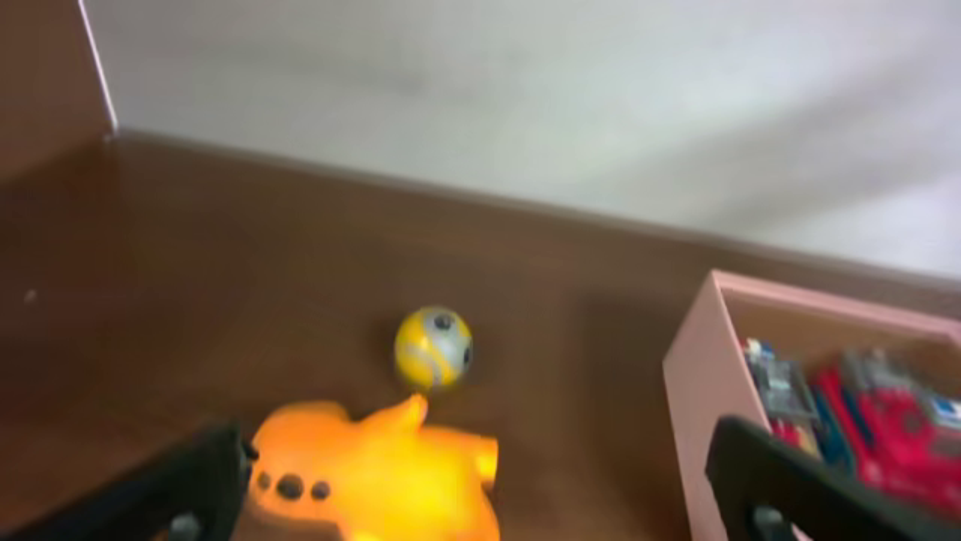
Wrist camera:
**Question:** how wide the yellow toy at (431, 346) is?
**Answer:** I'd estimate 5.5 centimeters.

